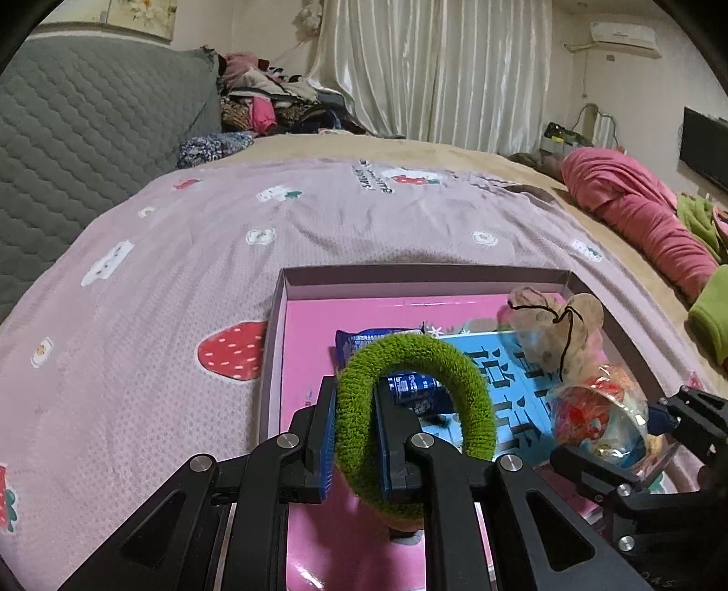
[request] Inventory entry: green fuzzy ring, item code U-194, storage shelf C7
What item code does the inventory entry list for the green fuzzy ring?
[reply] U-194
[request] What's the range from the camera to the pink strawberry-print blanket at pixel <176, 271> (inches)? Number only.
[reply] 9.6
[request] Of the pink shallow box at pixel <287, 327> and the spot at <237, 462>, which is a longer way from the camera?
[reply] pink shallow box at pixel <287, 327>
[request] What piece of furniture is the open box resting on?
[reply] A bed
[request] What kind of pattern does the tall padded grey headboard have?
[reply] Quilted zigzag lines
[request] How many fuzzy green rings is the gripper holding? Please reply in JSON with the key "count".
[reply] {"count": 1}
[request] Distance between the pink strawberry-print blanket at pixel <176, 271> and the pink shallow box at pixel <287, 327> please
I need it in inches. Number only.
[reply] 5.8
